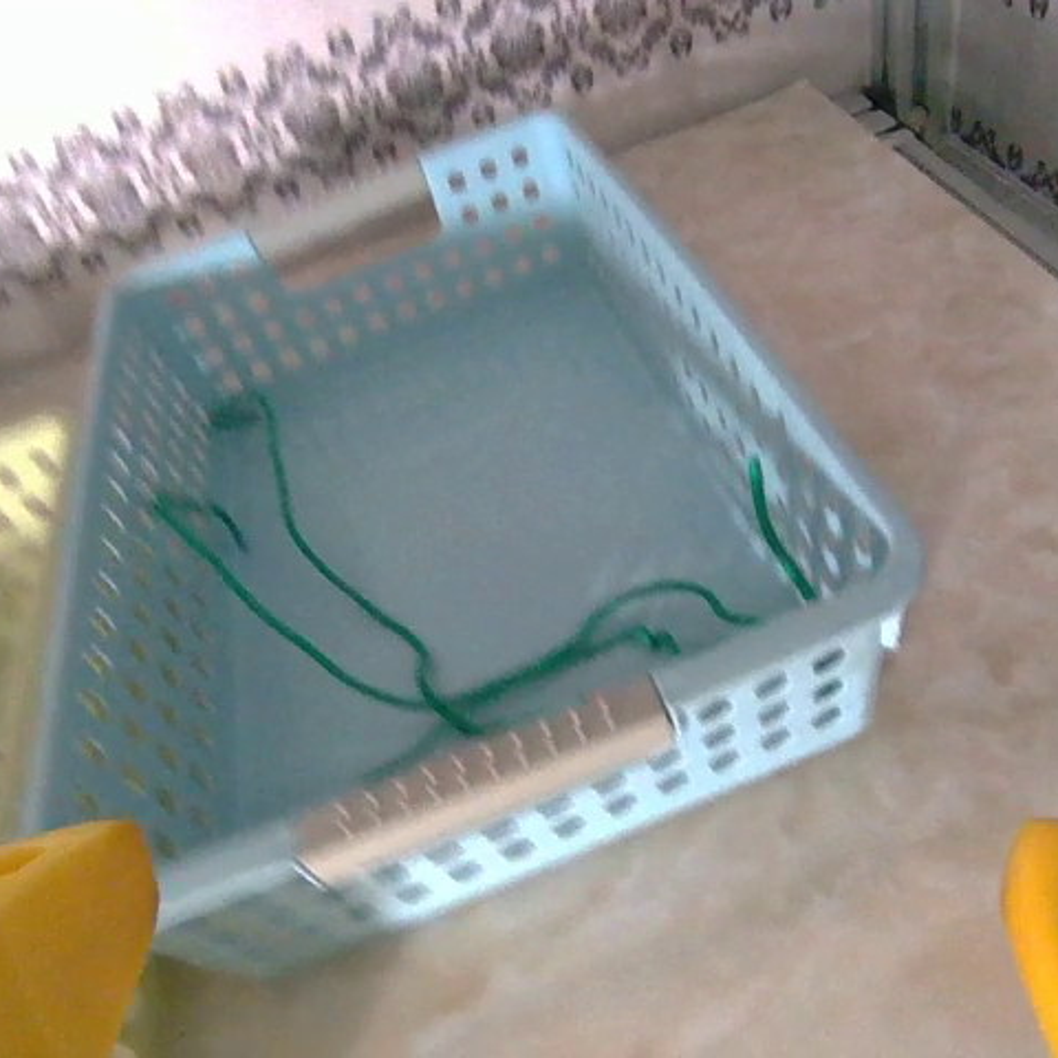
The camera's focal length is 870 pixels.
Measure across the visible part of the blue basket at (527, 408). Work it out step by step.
True span: about 20.8 cm
Edge pixels: (44, 695), (792, 381)
Span in pixels = sqrt((792 - 44)^2 + (695 - 381)^2) = 811 px
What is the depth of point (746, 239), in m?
0.419
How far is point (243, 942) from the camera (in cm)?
21.1
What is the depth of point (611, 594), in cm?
29.8
